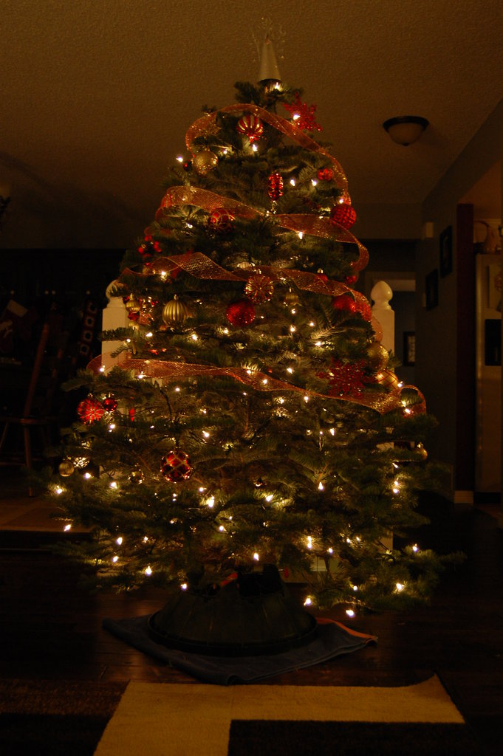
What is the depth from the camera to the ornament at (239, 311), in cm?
198.0
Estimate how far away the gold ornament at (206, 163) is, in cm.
230.0
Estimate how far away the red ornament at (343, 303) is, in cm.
210.0
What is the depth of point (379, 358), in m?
2.088
